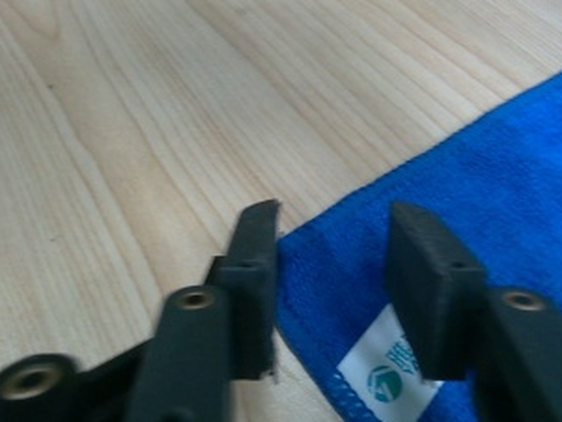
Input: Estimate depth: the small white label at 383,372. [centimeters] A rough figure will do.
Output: 10 cm
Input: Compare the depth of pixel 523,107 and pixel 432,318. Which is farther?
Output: Pixel 523,107
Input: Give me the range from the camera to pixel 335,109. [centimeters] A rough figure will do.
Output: 14 cm
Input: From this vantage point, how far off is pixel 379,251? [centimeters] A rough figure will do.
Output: 11 cm
